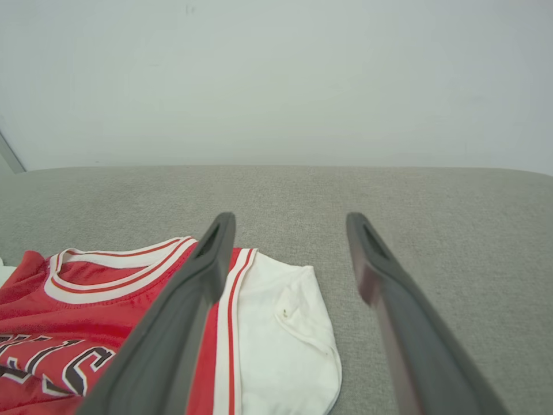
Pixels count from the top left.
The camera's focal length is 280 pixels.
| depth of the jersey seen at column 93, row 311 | 24.5 centimetres |
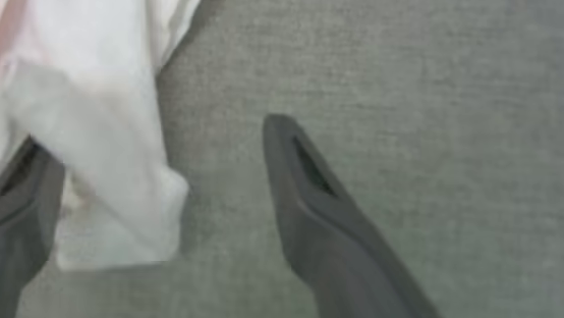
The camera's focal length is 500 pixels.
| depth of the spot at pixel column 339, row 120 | 12.8 centimetres |
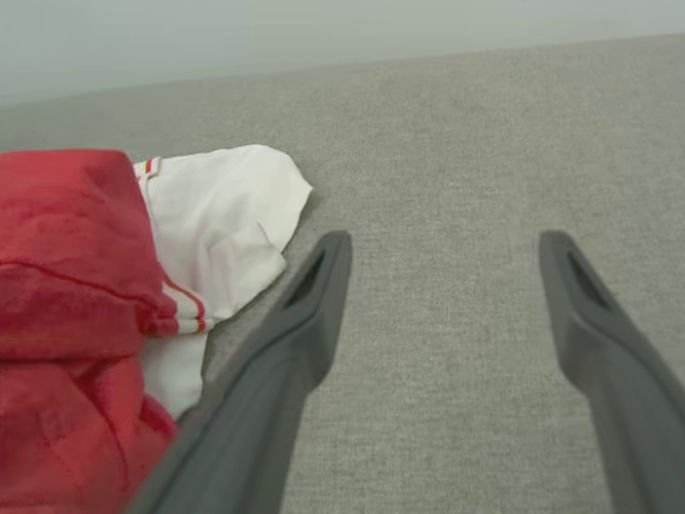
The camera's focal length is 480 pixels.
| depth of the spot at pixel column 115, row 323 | 19.3 centimetres |
